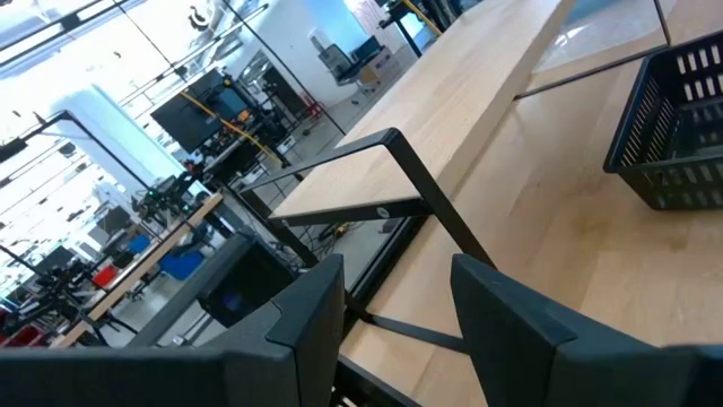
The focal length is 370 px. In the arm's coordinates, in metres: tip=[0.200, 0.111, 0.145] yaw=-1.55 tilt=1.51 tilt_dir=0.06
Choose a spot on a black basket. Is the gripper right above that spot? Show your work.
Black basket: at (678, 124)
Going straight down, the gripper lands: below the picture
Error right in the picture ≈ 0.208 m
Error up in the picture ≈ 0.217 m
Picture right, in the arm's axes = (cos(yaw), sin(yaw)) = (cos(-1.55), sin(-1.55)) = (0.021, -1.000)
Picture up, in the arm's axes = (-sin(yaw), cos(yaw)) = (1.000, 0.021)
Move = error right × picture right + error up × picture up = 0.208 × (0.021, -1.000) + 0.217 × (1.000, 0.021) = (0.221, -0.203) m
Goal = tip + move = (0.200, 0.111) + (0.221, -0.203) = (0.421, -0.092) m
Distance to move = √(0.221² + (-0.203)²) = 0.300 m
Lined up (within 0.02 m)? 0.300 ≥ 0.02, so no
